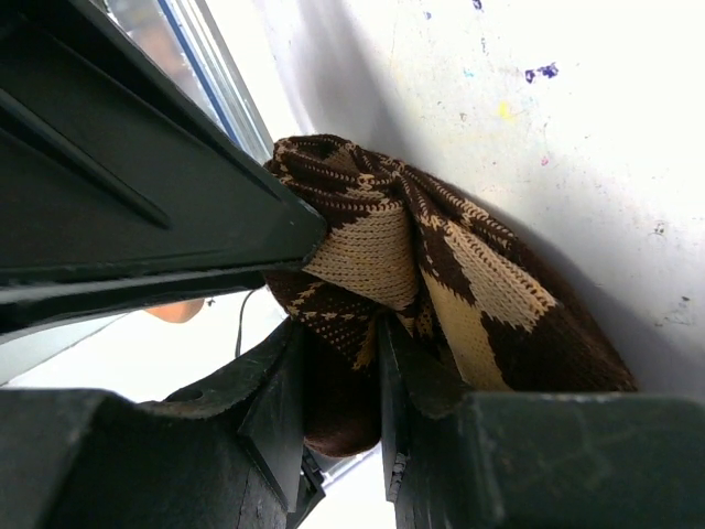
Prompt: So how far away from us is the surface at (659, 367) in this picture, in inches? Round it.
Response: Maybe 3 in.

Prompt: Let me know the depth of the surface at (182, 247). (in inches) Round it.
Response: Its depth is about 4 in.

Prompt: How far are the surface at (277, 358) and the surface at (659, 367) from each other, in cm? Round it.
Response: About 8 cm.

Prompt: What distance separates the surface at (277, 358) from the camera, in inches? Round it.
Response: Somewhere near 4 in.

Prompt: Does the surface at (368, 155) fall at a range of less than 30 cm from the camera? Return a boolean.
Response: true

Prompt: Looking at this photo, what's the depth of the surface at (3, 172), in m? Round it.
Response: It's roughly 0.08 m from the lens.

